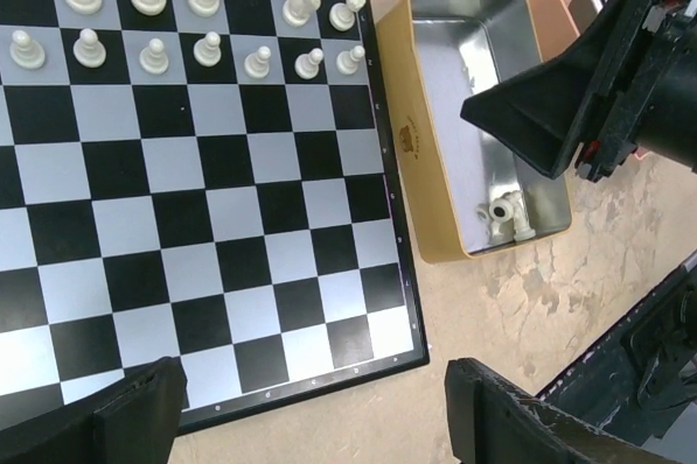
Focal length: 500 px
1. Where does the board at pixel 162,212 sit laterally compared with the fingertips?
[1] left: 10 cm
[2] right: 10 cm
1
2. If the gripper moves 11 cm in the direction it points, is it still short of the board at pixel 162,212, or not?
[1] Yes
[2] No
1
